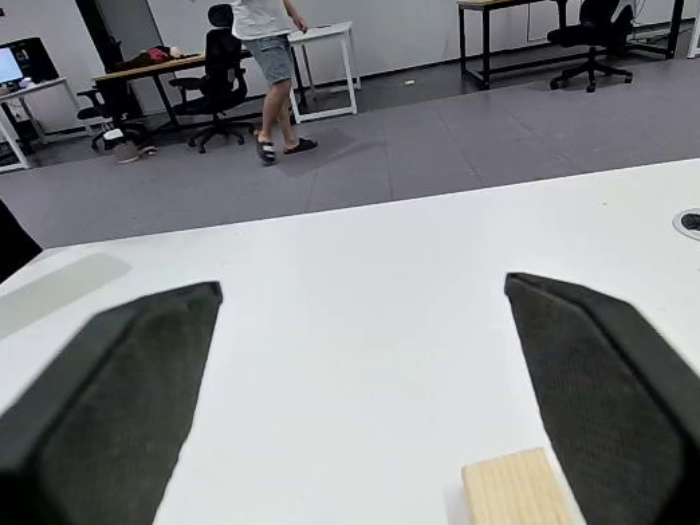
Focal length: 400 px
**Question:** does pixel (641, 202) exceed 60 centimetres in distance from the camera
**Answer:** no

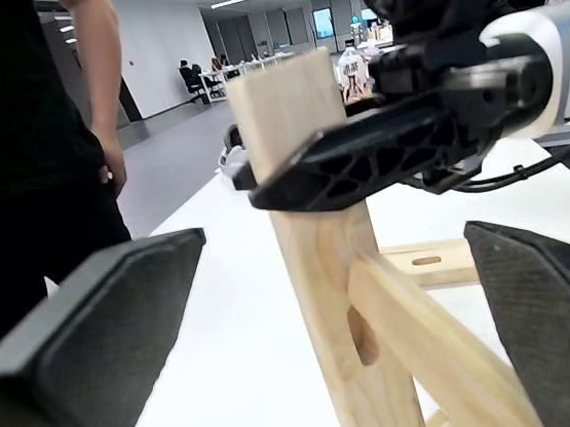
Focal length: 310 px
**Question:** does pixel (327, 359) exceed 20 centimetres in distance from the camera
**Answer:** no

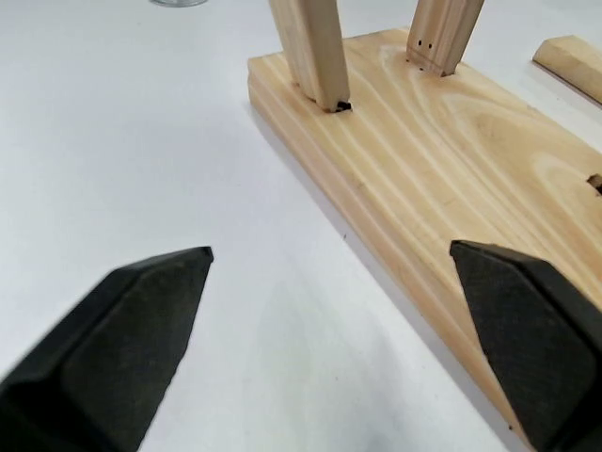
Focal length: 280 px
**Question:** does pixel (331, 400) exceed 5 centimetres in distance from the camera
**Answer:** yes

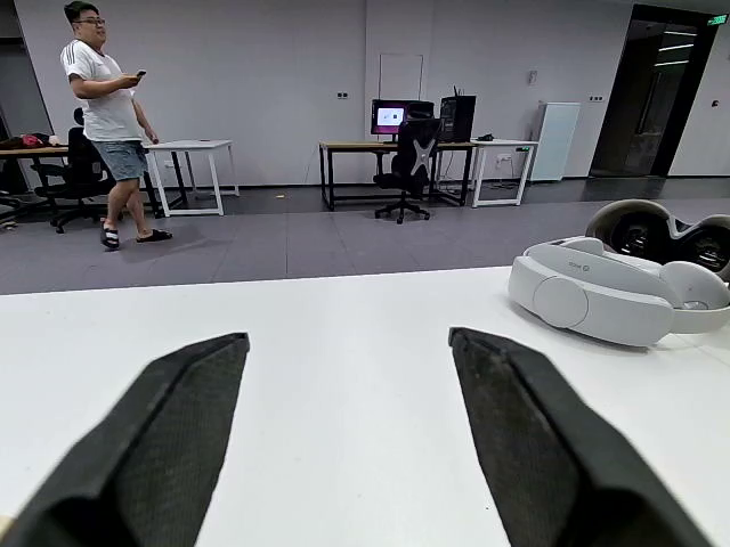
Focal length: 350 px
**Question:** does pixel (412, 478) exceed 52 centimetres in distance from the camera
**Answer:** no

